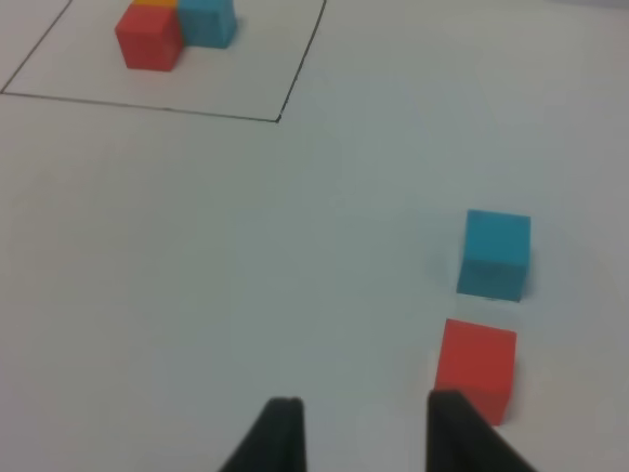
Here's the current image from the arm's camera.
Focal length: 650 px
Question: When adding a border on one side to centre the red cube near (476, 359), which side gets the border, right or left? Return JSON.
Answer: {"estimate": "right"}

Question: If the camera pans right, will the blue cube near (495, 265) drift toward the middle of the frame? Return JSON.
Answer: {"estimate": "yes"}

